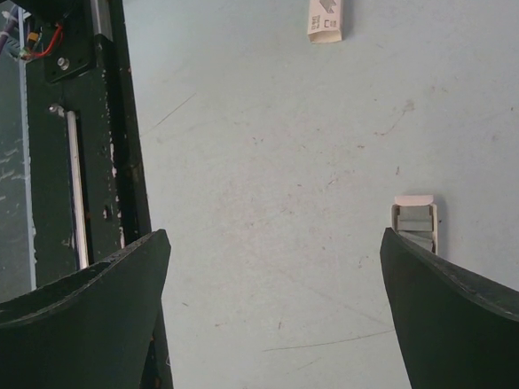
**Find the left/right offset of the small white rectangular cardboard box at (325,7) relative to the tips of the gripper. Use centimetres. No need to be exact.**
right by 5 centimetres

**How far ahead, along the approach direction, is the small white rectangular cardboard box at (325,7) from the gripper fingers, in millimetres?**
268 millimetres

